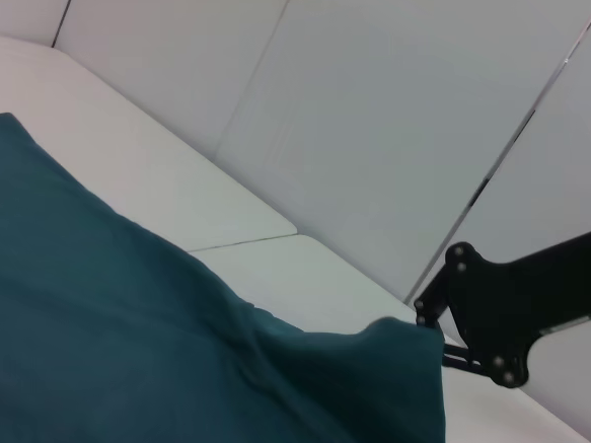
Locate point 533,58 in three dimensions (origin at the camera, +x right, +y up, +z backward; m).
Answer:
(0.285, 0.196, -0.744)

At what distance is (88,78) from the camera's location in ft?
3.494

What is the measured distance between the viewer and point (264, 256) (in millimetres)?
762

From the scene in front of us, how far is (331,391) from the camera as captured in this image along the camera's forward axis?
485 mm

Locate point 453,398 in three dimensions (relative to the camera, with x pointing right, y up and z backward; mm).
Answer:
(171, -192, -673)

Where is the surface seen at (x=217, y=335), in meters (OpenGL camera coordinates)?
(-0.069, -0.100, -0.546)

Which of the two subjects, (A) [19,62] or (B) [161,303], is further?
(A) [19,62]

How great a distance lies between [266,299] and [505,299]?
313 mm

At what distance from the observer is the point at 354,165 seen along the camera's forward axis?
0.879m

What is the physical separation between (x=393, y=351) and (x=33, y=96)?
2.158 feet

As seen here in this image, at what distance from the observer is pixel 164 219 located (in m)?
0.717

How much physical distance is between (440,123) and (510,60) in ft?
0.368

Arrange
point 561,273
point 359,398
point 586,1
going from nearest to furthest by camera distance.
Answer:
point 561,273, point 359,398, point 586,1

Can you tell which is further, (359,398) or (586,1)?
(586,1)

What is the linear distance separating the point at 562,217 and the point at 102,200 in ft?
1.756

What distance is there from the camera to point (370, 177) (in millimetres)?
868

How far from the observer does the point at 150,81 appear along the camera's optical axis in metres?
1.053

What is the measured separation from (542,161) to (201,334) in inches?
18.47

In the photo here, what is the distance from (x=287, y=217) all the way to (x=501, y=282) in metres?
0.561

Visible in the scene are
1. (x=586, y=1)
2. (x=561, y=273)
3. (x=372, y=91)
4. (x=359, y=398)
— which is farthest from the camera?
(x=372, y=91)

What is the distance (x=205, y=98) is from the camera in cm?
100.2

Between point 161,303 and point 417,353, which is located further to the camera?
point 161,303

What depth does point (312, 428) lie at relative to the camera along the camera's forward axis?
484 millimetres
